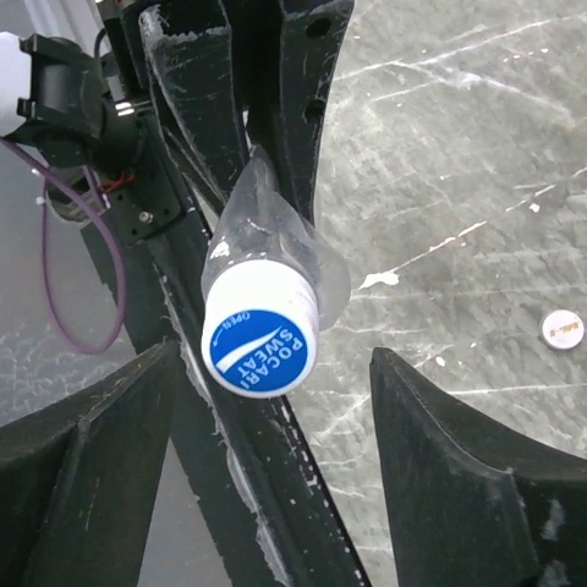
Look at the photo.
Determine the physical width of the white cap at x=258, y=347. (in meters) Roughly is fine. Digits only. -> 0.03
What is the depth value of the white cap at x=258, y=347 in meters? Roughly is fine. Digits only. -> 0.13
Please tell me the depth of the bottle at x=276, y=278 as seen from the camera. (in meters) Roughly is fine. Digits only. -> 0.14
